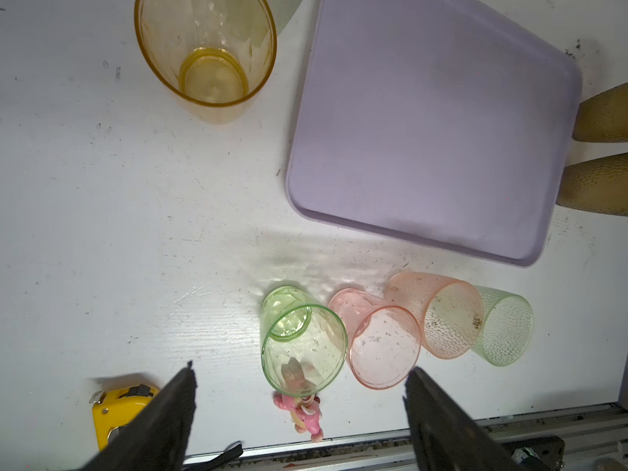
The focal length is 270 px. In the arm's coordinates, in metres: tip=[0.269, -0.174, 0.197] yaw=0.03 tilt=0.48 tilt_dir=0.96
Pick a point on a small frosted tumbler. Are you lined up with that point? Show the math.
Small frosted tumbler: pixel (304, 339)
Going straight down, the gripper lands at: (242, 266)
Gap right in the image ≈ 0.062 m
Gap up in the image ≈ -0.076 m
Image right, in the arm's axes = (cos(yaw), sin(yaw)) = (cos(0.03), sin(0.03)) = (1.000, 0.030)
Image up, in the arm's axes = (-sin(yaw), cos(yaw)) = (-0.030, 1.000)
Move = gap right * image right + gap up * image up = 0.062 * (1.000, 0.030) + (-0.076) * (-0.030, 1.000) = (0.064, -0.074) m
New position = tip + move = (0.269, -0.174) + (0.064, -0.074) = (0.333, -0.248) m
Length of the move = sqrt(0.064^2 + (-0.074)^2) = 0.098 m
Lined up (within 0.02 m)? 0.098 >= 0.02, so no
